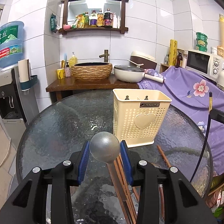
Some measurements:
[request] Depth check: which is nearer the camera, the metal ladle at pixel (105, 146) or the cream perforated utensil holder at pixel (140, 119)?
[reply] the metal ladle
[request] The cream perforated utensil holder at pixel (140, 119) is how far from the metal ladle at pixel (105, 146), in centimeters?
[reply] about 15.6 cm
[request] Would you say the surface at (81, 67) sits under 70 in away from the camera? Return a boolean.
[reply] true
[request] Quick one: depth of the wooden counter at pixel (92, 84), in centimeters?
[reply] about 81.1 cm
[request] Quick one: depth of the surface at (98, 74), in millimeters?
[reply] about 826 mm
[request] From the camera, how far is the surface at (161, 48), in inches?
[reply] about 44.0 in
